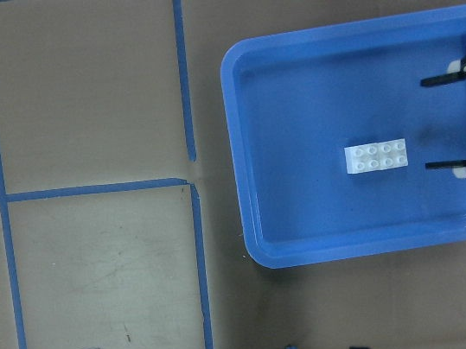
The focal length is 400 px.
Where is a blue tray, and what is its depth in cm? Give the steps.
Pixel: (313, 92)
Endpoints: (342, 24), (376, 252)
Apparent span = sqrt((376 - 342)**2 + (252 - 24)**2) = 231 px
Physical span ~ 26.6 cm
Distance from the camera = focal length * physical span / apparent span = 400 * 26.6 / 231 = 46.1 cm
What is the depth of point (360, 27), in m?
0.45
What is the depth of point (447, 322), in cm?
51.2
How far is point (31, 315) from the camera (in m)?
0.52
